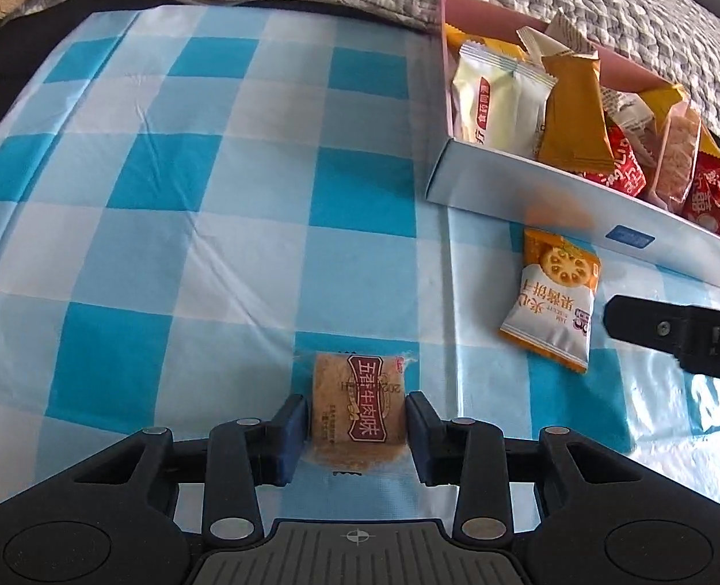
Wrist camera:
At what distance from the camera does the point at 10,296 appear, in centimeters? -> Depth: 16.5 centimeters.
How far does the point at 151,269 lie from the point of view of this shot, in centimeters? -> Estimated at 18.7 centimeters.
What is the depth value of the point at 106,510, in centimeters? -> Roughly 5.8 centimeters.
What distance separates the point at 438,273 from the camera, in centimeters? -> Its depth is about 21.1 centimeters.
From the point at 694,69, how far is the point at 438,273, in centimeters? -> That's roughly 41.8 centimeters.
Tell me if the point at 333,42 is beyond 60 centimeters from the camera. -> no
